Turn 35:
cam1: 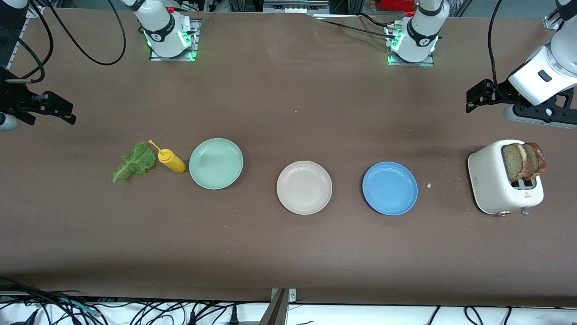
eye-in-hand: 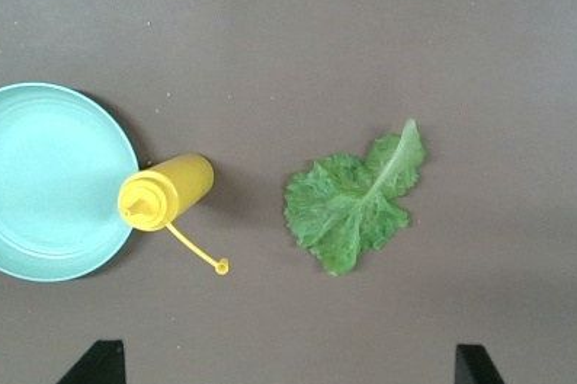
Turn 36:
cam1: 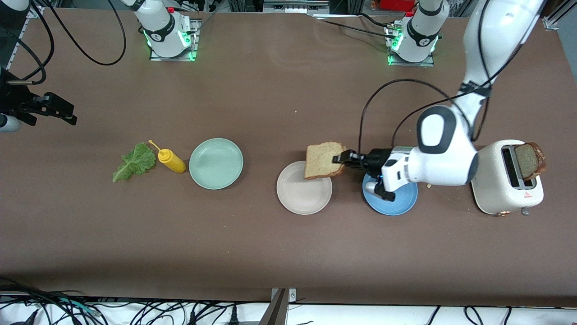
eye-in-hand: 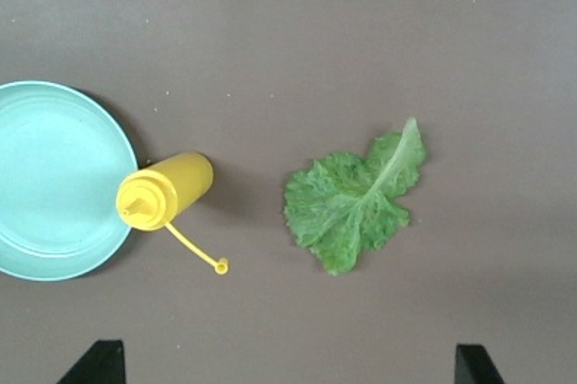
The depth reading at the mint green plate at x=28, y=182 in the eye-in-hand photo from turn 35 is 22.4 in.
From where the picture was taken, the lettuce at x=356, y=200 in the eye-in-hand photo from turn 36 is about 21.7 in away.
